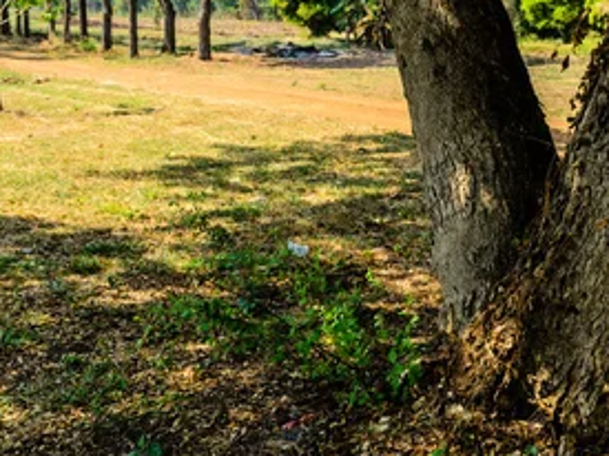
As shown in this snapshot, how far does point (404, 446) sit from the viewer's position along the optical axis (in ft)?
10.1

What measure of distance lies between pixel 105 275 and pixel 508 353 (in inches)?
158

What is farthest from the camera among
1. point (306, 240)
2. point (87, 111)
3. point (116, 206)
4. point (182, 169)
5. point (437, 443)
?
point (87, 111)

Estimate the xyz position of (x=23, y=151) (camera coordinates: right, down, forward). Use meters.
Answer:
(-4.47, -1.23, 11.99)

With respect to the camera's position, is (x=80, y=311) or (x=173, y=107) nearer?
(x=80, y=311)

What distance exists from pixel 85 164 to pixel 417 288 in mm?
6895

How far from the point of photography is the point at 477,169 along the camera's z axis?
3.23m

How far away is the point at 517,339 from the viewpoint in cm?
293

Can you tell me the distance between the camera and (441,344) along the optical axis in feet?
12.0

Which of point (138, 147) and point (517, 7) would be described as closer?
point (138, 147)

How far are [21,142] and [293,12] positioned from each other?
34.5 metres

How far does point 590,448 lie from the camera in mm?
2813

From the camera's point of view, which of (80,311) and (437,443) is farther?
(80,311)

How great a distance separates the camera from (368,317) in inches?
193

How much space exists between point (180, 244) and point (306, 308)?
2.26m

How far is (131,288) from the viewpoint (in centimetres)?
582

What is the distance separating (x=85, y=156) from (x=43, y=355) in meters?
7.31

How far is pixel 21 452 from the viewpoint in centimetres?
373

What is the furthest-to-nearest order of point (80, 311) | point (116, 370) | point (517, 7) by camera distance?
point (517, 7) → point (80, 311) → point (116, 370)

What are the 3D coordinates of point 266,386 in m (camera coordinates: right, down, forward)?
(-0.20, 0.83, 4.09)

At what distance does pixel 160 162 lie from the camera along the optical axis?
35.8 ft

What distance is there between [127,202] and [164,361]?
14.4 feet

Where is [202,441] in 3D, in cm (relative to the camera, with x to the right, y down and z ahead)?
(-48, 100, 369)
